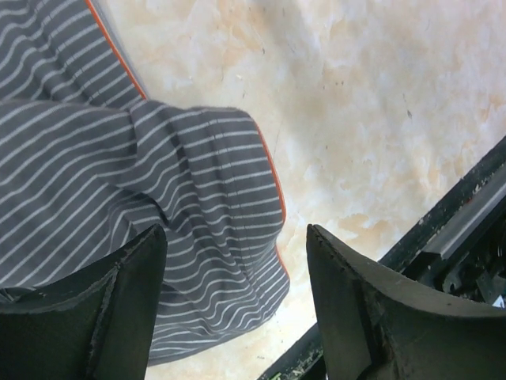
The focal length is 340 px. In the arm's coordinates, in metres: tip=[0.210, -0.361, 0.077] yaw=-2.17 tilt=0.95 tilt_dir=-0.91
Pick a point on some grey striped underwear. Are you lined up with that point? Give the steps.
Grey striped underwear: pixel (47, 161)
Spot straight below the gripper: (221, 230)
Error right in the image ≈ -0.076 m
Error up in the image ≈ 0.032 m
Image right, in the arm's axes = (cos(yaw), sin(yaw)) = (cos(-2.17), sin(-2.17)) = (-0.564, -0.826)
Image up, in the arm's axes = (-sin(yaw), cos(yaw)) = (0.826, -0.564)
Move = error right × image right + error up × image up = -0.076 × (-0.564, -0.826) + 0.032 × (0.826, -0.564) = (0.069, 0.045) m
New position = tip + move = (0.210, -0.361) + (0.069, 0.045) = (0.279, -0.316) m
Length of the move = √(0.069² + 0.045²) = 0.082 m
Lined up (within 0.02 m)? 0.082 ≥ 0.02, so no
